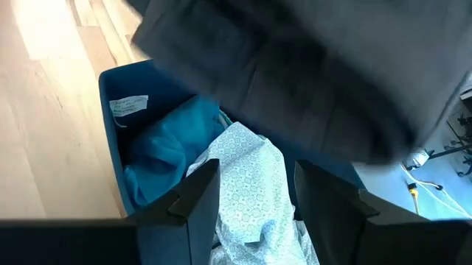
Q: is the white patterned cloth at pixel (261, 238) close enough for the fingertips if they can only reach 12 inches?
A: Yes.
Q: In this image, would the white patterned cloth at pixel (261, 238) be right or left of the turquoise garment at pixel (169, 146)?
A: Right.
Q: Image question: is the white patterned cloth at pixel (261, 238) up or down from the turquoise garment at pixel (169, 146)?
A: Down.
